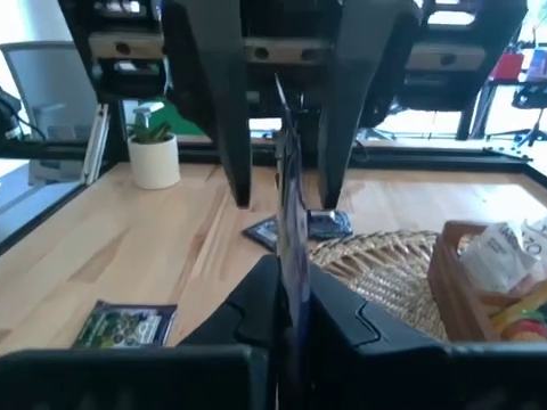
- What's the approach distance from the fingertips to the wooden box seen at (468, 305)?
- 0.131 metres
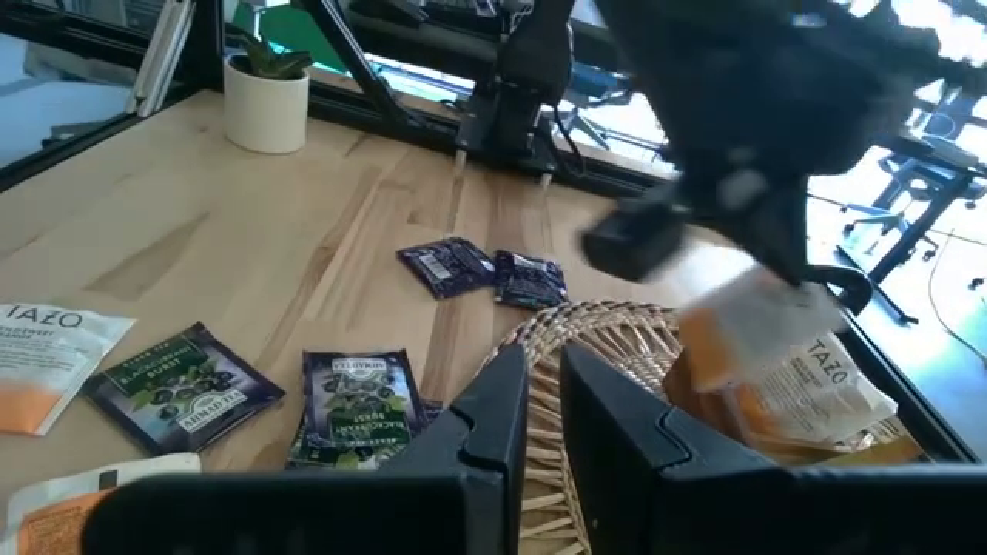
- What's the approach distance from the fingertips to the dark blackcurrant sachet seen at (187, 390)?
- 0.129 metres
